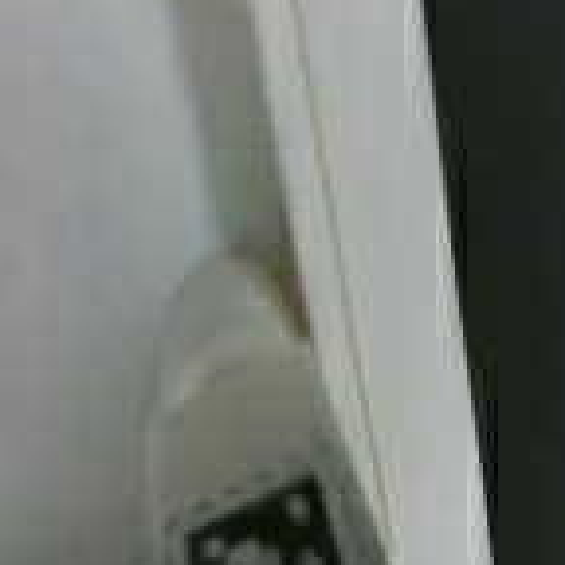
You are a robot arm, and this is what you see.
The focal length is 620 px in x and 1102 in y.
Looking at this photo, what's the depth of the point at (311, 276)? The point at (311, 276) is at a depth of 11.8 centimeters.
How far from the camera would you say the point at (410, 351) is? The point at (410, 351) is at a depth of 12.5 centimeters.
Estimate the distance between the camera and the point at (355, 41). The point at (355, 41) lies at roughly 11.1 centimeters from the camera.
What's the depth of the point at (410, 213) in this frame? The z-distance from the camera to the point at (410, 213) is 11.9 centimeters.
depth of the point at (386, 512) The point at (386, 512) has a depth from the camera of 13.1 centimeters.
How far apart, point to point, are the point at (355, 41) and the point at (410, 213)? The distance of the point at (355, 41) from the point at (410, 213) is about 2.2 centimeters.
